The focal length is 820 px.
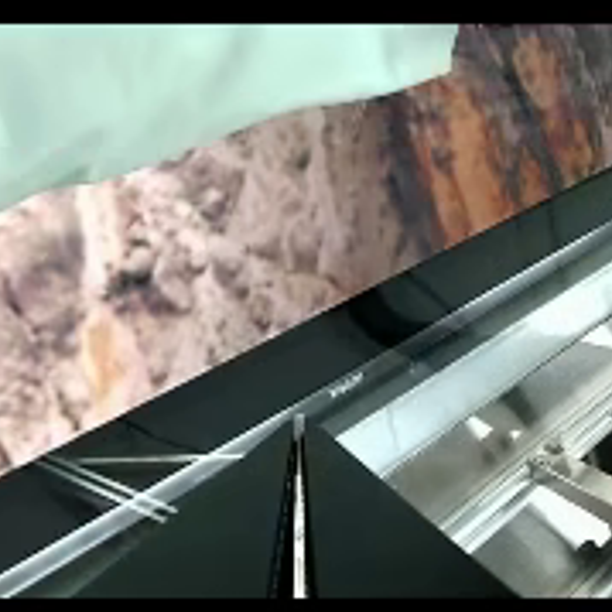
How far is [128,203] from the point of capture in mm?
396

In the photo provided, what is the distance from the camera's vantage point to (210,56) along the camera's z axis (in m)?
0.419

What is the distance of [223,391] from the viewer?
44.5cm

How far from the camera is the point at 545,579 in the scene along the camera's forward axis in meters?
0.626

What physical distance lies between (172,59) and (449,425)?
30.3cm

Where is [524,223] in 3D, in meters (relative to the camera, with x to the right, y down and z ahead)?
(0.161, -0.060, 0.608)

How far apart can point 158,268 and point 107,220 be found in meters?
0.035

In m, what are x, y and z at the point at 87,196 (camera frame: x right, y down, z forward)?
(-0.102, -0.051, 0.383)

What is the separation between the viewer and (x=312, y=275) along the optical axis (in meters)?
0.465

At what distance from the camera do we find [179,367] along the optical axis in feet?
1.356

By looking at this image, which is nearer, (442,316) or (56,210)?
(56,210)

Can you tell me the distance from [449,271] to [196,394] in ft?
0.691

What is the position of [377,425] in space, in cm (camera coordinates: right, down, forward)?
(4.5, 7.6, 51.8)

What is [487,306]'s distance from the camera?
584 mm

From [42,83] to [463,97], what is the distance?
0.284 meters

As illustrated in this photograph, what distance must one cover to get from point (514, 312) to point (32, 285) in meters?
0.363

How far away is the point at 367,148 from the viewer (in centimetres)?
49.1

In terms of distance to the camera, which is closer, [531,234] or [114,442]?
[114,442]

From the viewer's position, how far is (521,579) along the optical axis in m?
0.607

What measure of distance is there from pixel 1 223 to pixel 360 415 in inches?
9.74
